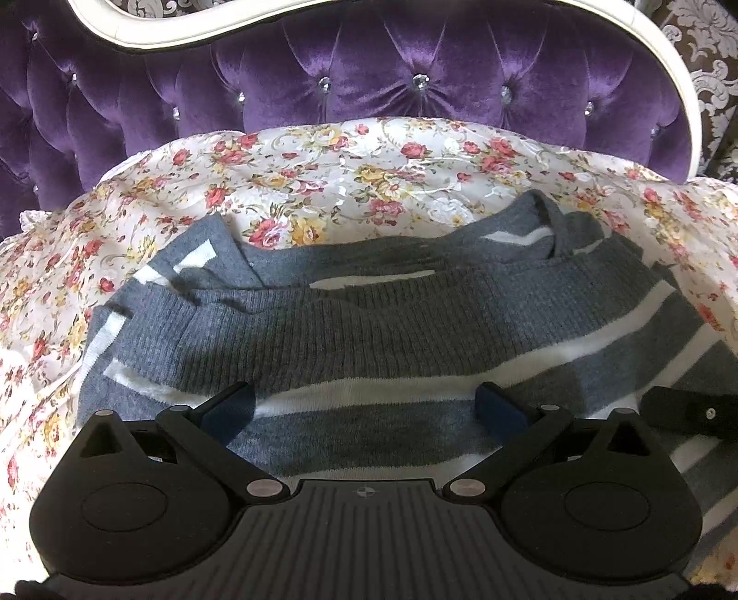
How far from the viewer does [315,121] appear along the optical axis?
30.8 centimetres

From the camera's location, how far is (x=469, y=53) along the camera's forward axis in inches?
9.36

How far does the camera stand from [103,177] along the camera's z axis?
13.29 inches

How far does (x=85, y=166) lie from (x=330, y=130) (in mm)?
361

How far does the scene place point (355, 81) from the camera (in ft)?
0.90

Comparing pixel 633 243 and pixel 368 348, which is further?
pixel 633 243

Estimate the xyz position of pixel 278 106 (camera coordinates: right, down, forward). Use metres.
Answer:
(-0.089, -0.208, 0.302)

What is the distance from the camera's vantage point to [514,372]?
0.428 ft

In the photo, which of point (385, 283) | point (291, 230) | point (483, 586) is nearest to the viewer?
point (483, 586)

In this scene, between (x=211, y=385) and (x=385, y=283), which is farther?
(x=385, y=283)

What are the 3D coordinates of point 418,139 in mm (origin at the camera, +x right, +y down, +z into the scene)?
(47, -150, 276)

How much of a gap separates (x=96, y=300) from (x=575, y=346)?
11.55 inches

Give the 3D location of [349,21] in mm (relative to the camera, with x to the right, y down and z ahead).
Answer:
(-14, -266, 236)

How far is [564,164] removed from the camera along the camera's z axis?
247 mm

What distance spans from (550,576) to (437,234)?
19.2cm

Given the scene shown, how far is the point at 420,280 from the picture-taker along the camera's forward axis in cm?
17.2

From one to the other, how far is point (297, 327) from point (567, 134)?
323 mm

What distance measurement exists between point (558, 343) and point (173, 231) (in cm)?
25.2

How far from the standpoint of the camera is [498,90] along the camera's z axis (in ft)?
0.85

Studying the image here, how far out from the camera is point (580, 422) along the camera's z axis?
84 millimetres

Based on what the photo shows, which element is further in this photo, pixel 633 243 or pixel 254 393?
pixel 633 243

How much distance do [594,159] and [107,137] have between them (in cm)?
57.9

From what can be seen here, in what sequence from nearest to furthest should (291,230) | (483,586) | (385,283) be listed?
(483,586)
(385,283)
(291,230)
